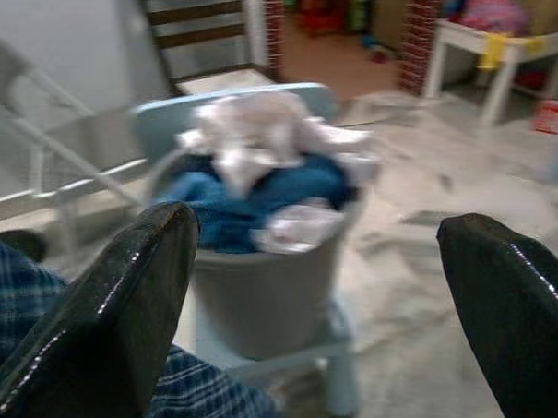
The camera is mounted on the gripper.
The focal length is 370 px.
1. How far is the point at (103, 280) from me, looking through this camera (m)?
approximately 0.063 m
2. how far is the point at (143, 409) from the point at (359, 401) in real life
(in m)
approximately 0.926 m
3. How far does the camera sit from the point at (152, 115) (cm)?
approximately 65.3 cm
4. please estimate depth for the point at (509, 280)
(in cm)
approximately 7.0 cm
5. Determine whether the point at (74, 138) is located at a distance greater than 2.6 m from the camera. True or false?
false
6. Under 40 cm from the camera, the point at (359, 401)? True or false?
false
